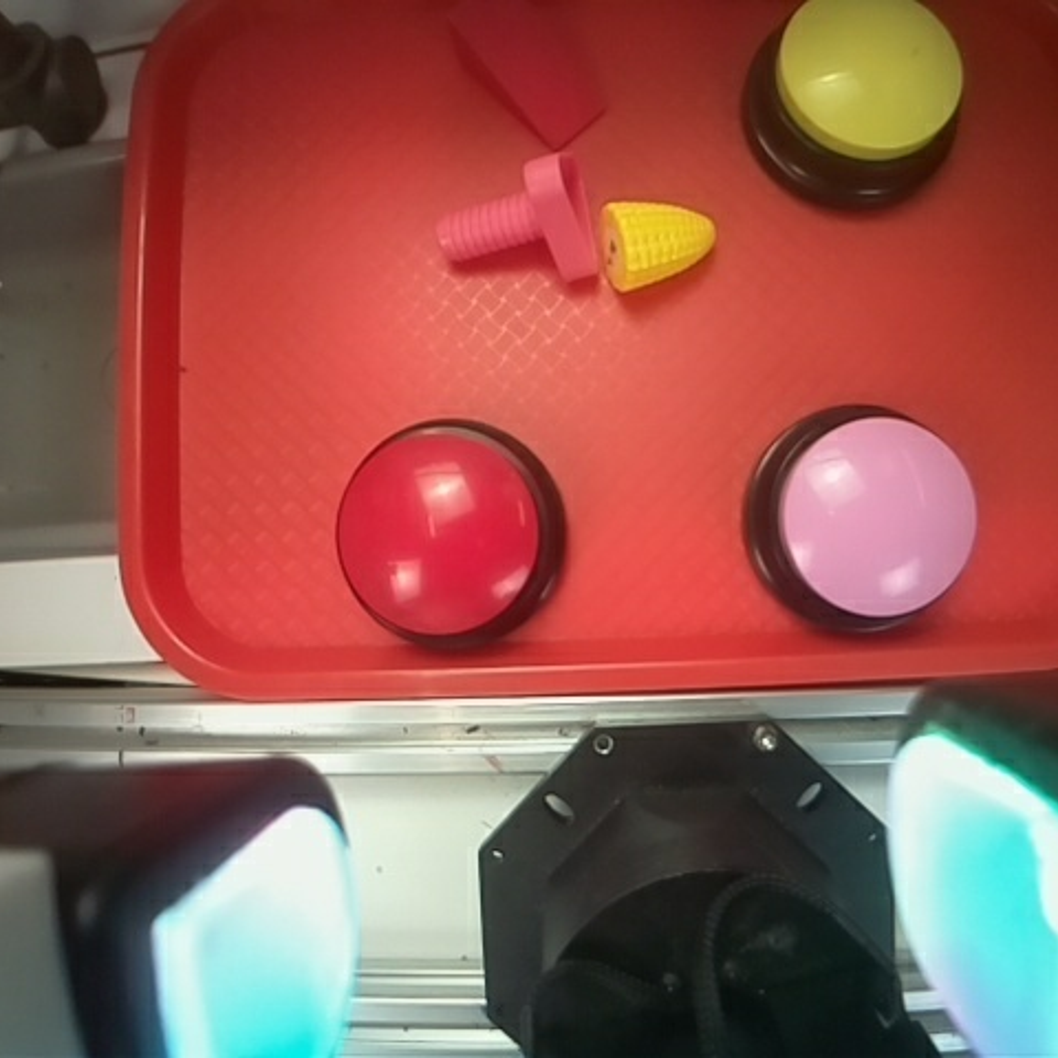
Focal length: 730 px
What's the length of the vector from the yellow button at pixel (865,80) to the pink screw toy at pixel (525,219) (centimeters)? No need to be exact. Answer in a sentence.

The distance from the yellow button at pixel (865,80) to the pink screw toy at pixel (525,219) is 14 cm.

So how far is the red button at pixel (448,534) from the red tray at pixel (243,441) (centimeters)? No need to be exact. Answer in a sentence.

distance from the red button at pixel (448,534) to the red tray at pixel (243,441) is roughly 10 cm

What's the grasp width for the red button at pixel (448,534) (centimeters)? No need to be exact. Answer in a sentence.

The red button at pixel (448,534) is approximately 8 cm in width.

